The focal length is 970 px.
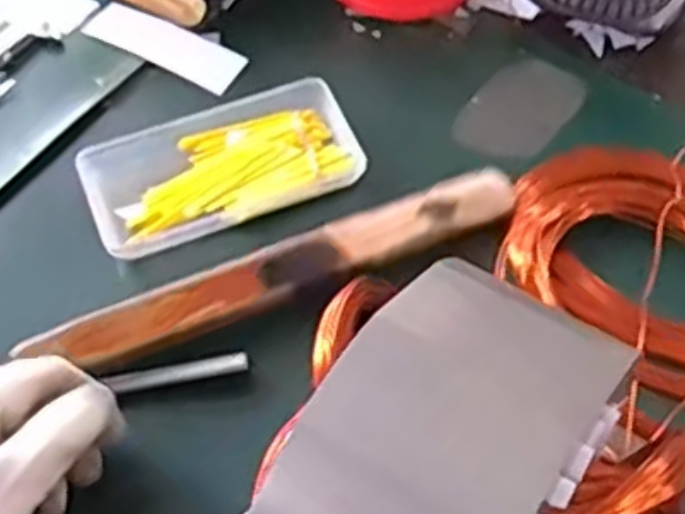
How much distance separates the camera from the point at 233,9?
0.679 m

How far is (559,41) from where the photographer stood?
0.646 metres

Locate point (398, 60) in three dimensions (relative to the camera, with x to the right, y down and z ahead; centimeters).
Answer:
(3.8, -12.7, 64.1)

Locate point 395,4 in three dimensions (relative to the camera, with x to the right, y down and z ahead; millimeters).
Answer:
(37, -170, 667)

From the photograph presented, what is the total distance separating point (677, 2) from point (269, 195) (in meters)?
0.289

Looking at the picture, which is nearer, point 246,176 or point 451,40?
point 246,176

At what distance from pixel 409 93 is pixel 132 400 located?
0.848 ft

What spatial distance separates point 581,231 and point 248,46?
25.6cm

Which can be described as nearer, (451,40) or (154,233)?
(154,233)

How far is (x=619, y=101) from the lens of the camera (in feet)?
1.989

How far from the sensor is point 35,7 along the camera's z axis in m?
0.674

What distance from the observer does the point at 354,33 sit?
0.658m

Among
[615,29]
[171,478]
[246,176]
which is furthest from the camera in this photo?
[615,29]

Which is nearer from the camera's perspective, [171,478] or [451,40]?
[171,478]

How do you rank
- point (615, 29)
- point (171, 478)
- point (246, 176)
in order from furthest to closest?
point (615, 29) > point (246, 176) > point (171, 478)

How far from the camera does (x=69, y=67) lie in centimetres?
65.0

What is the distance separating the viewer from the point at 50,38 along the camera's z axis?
2.173 ft

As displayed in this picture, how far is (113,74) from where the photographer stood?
64.3 cm

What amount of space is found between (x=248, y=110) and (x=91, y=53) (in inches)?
5.05

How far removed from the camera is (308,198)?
1.860 feet

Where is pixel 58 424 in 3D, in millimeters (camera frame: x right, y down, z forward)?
(-123, 74, 430)

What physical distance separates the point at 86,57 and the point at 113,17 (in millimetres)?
33

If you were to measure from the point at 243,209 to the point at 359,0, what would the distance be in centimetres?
19.4
